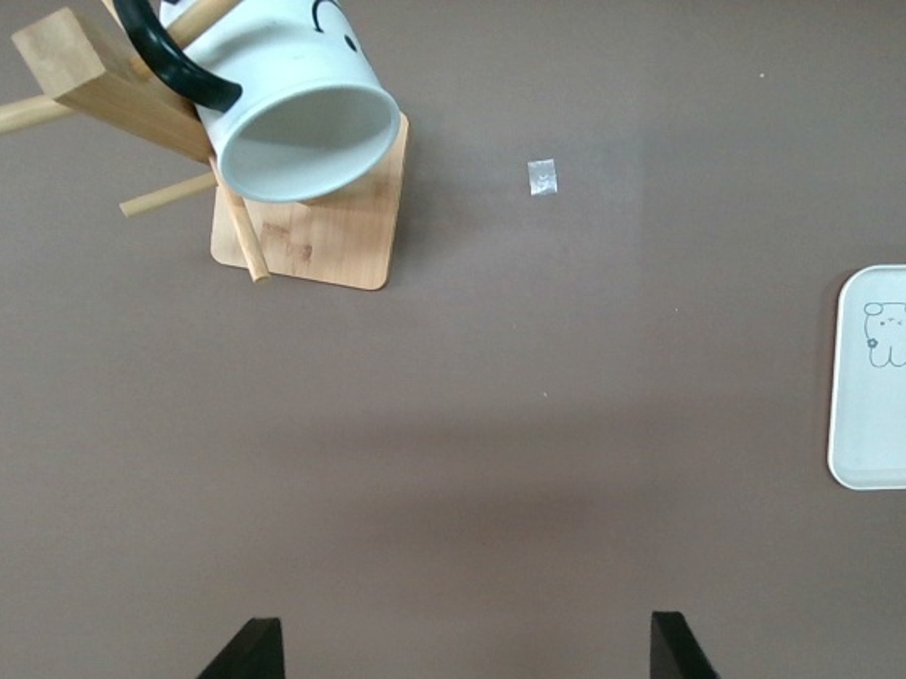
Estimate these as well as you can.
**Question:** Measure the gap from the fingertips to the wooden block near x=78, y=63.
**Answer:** around 25 centimeters

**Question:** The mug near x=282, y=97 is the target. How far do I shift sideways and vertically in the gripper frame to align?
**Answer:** 9 centimeters left, 18 centimeters up

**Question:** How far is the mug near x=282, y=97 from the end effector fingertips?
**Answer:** around 24 centimeters

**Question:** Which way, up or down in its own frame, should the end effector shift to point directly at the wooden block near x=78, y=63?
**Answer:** up

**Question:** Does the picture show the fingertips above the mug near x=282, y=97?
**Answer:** no

